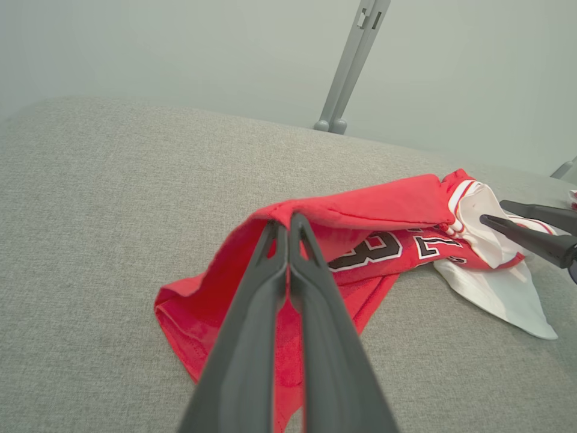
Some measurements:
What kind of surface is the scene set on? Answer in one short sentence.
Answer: It is set on a plain grey surface that looks like fabric.
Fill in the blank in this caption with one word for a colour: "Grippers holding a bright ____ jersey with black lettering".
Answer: Red
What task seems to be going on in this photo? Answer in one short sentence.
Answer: Robot grippers are handling a red and white piece of clothing, perhaps to fold or spread it out.
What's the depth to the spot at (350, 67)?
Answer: 664 millimeters
